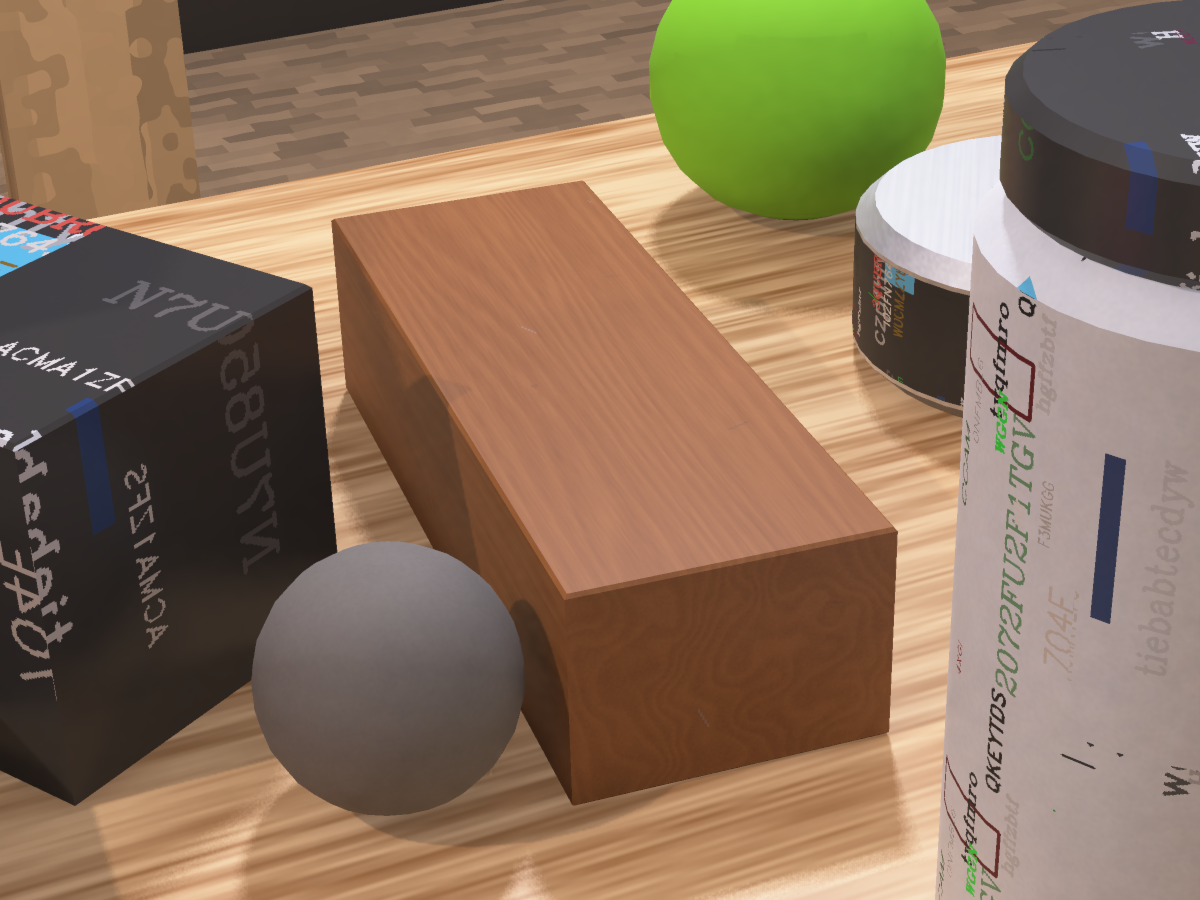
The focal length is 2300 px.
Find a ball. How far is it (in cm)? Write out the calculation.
Position in the image: (388, 678)
Endpoints: (284, 767), (492, 589)
Size in the image = sqrt((492 - 284)^2 + (767 - 589)^2) = 274 px
True size: about 4.2 cm
Distance = focal length * true size / size in the image = 2300 * 4.2 / 274 = 35.3 cm
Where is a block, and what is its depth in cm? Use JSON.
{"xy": [616, 490], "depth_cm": 37.5}
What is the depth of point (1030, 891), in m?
0.30
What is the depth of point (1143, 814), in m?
0.28
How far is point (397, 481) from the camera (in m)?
0.46
